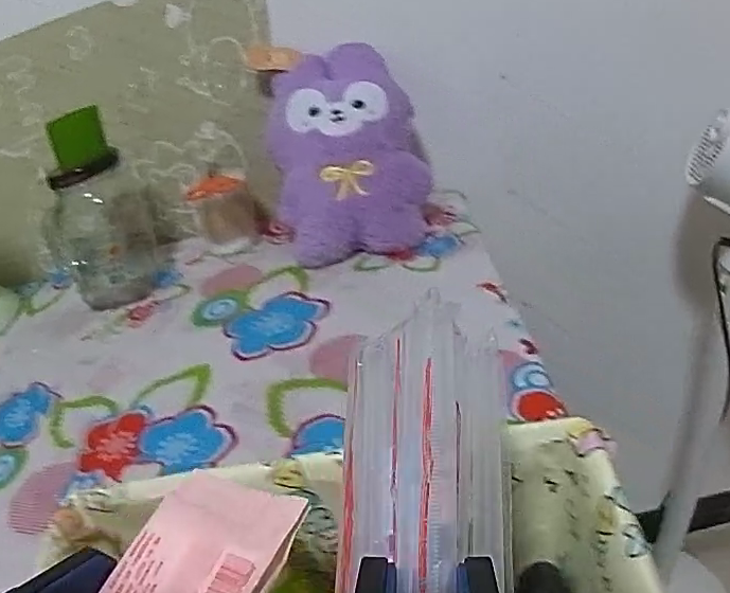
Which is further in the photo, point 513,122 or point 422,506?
point 513,122

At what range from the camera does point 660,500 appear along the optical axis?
37.68 inches

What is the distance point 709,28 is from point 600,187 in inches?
9.37

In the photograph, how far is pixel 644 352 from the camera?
0.823m

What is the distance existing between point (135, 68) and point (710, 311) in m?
0.766

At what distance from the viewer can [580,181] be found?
0.713 metres

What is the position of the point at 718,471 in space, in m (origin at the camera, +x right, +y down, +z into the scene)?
(0.596, 0.278, 0.956)

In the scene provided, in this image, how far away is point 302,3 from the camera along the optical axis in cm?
61.1

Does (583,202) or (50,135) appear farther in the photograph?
(583,202)

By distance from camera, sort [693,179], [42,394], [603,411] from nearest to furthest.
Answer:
[42,394] < [693,179] < [603,411]

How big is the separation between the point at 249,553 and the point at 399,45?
0.592m

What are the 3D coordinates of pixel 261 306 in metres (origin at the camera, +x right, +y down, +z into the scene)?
(-0.085, 0.007, 0.532)

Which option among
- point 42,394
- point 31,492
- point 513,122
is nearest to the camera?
point 31,492

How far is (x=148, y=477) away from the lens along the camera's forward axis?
0.368 meters

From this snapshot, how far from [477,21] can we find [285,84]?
0.205 m

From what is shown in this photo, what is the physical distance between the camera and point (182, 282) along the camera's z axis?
60.5cm

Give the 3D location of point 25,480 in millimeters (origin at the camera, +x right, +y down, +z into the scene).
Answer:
(-232, 113, 386)

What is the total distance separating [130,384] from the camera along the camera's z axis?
1.521 ft

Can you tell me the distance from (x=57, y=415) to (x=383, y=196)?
0.318m

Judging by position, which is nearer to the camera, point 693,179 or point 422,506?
point 422,506

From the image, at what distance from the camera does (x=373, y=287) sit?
52.5 cm

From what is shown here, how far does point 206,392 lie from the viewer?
43.6 cm

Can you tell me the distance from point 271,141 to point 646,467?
2.411ft
